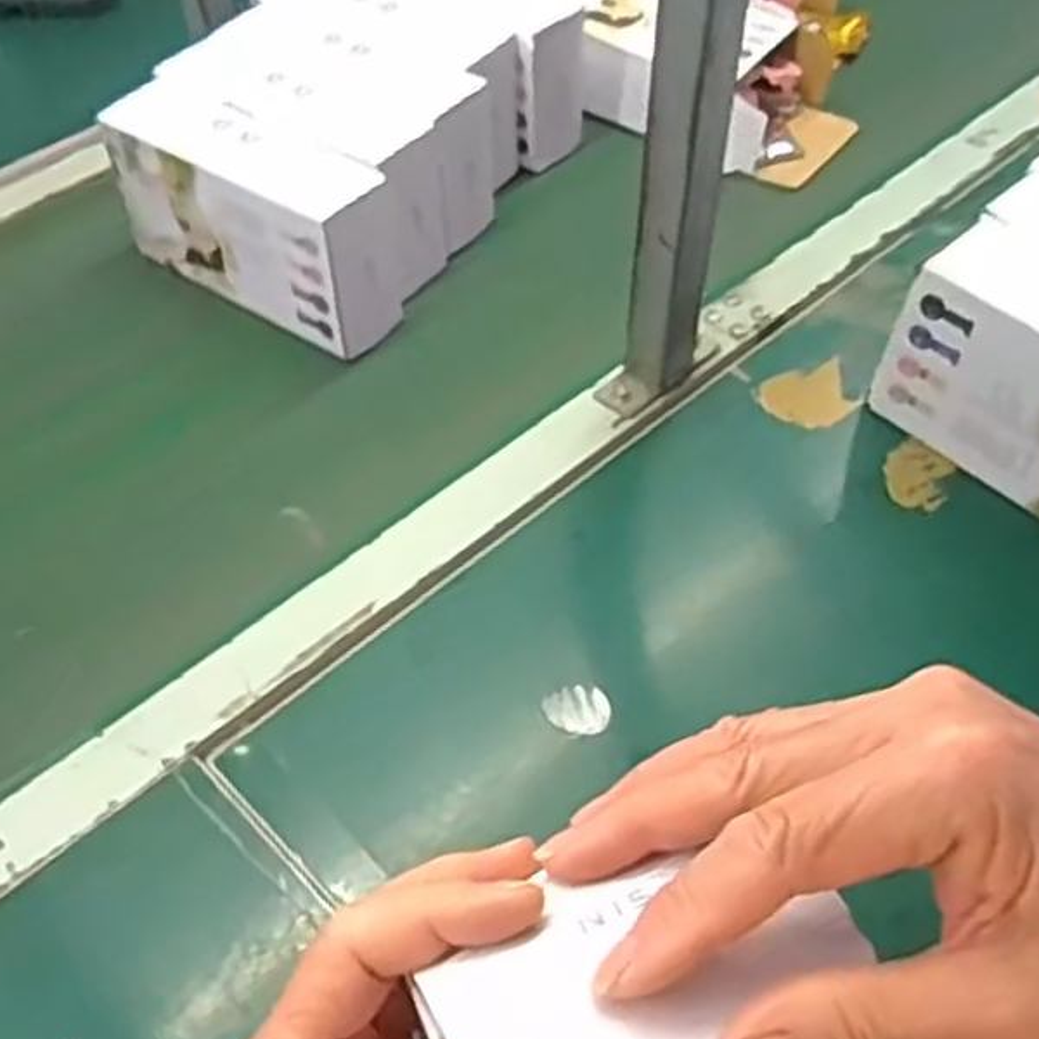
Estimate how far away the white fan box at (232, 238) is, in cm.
67.7
